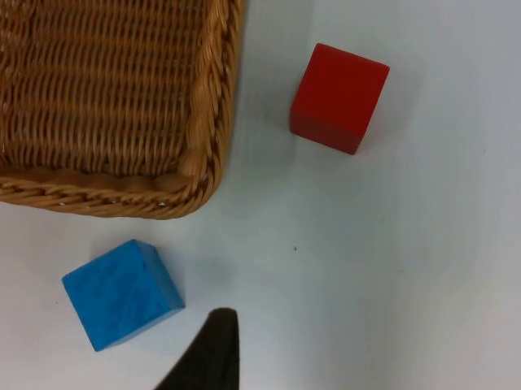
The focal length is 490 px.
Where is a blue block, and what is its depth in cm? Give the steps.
Position in the image: (122, 292)
Endpoints: (78, 315), (166, 270)
Size in the image = sqrt((166 - 78)**2 + (315 - 270)**2) = 99 px
Real size ~ 6.2 cm
Distance from the camera = focal length * real size / size in the image = 490 * 6.2 / 99 = 30.7 cm
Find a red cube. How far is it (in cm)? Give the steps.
Position in the image: (340, 88)
Endpoints: (319, 142), (353, 54)
Size in the image = sqrt((353 - 319)**2 + (142 - 54)**2) = 94 px
Real size ~ 6.2 cm
Distance from the camera = focal length * real size / size in the image = 490 * 6.2 / 94 = 32.3 cm
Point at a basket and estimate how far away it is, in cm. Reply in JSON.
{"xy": [118, 87], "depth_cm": 35.1}
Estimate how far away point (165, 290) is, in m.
0.30
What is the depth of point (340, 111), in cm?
30.7
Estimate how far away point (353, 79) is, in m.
0.31
